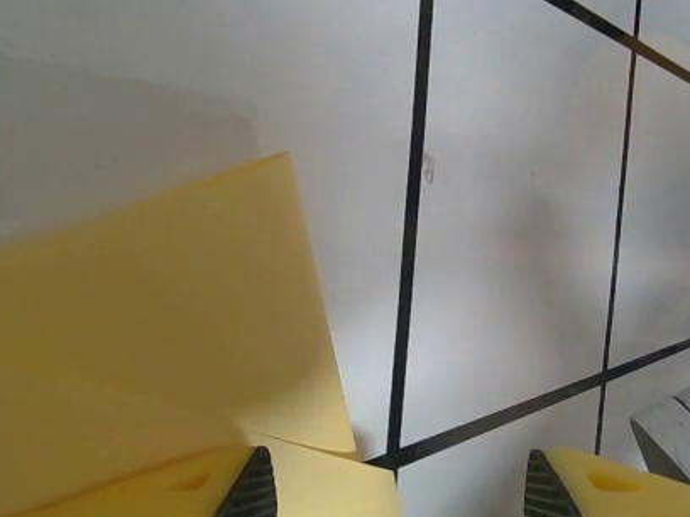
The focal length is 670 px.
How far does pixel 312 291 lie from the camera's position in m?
0.106

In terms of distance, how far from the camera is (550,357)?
17.2cm

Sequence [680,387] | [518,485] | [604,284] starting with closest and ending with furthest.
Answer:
[518,485]
[604,284]
[680,387]

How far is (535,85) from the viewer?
15.1 cm

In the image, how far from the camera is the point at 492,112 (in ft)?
0.457

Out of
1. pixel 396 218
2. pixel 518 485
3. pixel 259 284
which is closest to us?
pixel 259 284

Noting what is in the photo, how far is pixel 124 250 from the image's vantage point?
0.270 ft

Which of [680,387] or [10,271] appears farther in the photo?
[680,387]

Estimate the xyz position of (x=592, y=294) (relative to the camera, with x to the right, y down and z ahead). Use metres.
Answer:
(0.071, 0.010, 0.186)

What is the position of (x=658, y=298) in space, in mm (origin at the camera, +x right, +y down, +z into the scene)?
(110, 14, 227)

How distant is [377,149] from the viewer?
115 mm

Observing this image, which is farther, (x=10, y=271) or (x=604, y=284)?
(x=604, y=284)

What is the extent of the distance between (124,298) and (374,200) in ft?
0.159

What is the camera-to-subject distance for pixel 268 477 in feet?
0.323

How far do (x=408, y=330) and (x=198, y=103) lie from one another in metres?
0.060

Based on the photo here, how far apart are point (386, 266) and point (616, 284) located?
4.26 inches

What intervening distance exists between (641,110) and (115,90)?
0.556 feet

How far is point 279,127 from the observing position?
0.326ft

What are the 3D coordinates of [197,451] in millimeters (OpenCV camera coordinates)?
(-20, 26, 92)

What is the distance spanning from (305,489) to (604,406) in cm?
12.9

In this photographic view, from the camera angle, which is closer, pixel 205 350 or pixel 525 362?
pixel 205 350

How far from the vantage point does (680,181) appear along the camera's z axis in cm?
23.3

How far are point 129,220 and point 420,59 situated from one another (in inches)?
2.48
